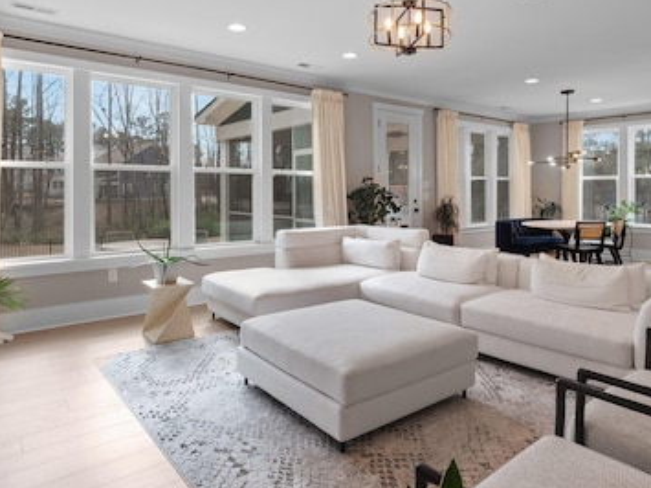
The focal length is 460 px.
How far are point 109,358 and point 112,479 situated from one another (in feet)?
4.79

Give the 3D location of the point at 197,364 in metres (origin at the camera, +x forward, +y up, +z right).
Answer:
(3.27, -0.81, -0.91)

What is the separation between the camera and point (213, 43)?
428 cm

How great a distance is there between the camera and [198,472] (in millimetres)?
2102

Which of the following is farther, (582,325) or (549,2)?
(549,2)

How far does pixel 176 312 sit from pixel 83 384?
3.03 feet

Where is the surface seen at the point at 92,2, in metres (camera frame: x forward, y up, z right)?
(3.27, 1.87, -1.81)

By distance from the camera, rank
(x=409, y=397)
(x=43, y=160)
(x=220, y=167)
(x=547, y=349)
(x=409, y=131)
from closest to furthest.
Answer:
(x=409, y=397), (x=547, y=349), (x=43, y=160), (x=220, y=167), (x=409, y=131)

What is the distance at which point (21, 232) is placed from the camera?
399cm

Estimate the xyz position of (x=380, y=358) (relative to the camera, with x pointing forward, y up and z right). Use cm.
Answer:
(231, -54, 25)

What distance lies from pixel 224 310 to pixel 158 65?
8.37 ft

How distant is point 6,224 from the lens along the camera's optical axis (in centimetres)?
391

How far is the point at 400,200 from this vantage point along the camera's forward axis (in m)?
7.05

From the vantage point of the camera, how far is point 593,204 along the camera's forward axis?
8780 millimetres

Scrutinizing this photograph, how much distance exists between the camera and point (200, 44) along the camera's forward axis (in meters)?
4.32

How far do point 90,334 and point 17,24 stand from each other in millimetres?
2700

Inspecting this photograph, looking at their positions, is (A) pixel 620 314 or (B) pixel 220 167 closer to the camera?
(A) pixel 620 314

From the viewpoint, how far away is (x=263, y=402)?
2.72 m

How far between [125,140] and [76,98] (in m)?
0.60

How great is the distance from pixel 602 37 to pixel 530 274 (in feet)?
8.47

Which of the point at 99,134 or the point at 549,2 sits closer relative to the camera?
the point at 549,2

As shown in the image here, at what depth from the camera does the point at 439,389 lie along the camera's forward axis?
101 inches

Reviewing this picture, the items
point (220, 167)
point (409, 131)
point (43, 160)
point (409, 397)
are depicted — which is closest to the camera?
point (409, 397)
